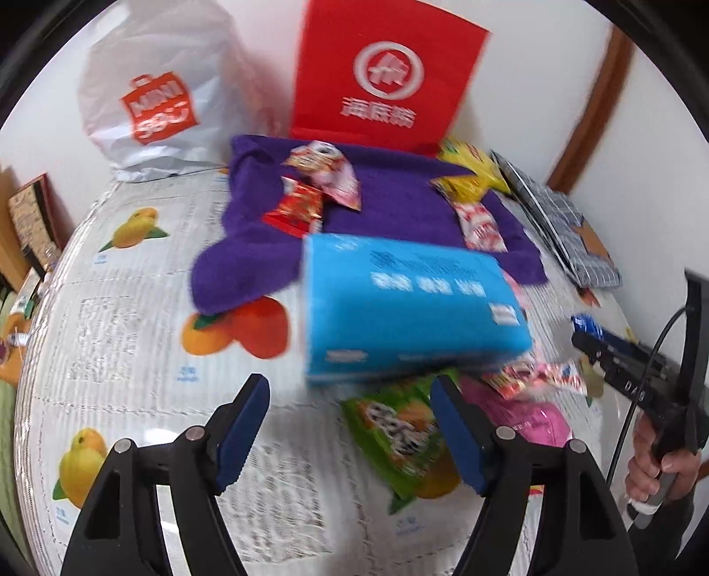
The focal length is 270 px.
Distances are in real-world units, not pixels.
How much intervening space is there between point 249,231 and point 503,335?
0.194 meters

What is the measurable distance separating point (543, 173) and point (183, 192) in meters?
0.815

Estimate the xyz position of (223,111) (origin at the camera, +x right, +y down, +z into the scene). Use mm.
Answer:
(-146, -227, 229)

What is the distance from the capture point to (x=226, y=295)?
18.0cm

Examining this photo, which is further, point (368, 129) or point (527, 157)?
point (527, 157)

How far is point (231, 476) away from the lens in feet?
0.213

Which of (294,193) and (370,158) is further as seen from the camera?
(370,158)

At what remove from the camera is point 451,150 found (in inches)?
14.99

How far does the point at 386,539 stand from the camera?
0.388ft

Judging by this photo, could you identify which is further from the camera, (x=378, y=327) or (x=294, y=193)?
(x=294, y=193)

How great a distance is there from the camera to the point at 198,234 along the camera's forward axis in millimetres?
226

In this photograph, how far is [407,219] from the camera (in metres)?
0.295

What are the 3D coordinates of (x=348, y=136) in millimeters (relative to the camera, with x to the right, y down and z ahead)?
(-3, -236, 321)

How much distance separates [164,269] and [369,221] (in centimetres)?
20.8

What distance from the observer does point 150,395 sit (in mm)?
141

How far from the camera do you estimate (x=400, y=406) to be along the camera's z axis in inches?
5.73

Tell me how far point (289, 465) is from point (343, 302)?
102 mm
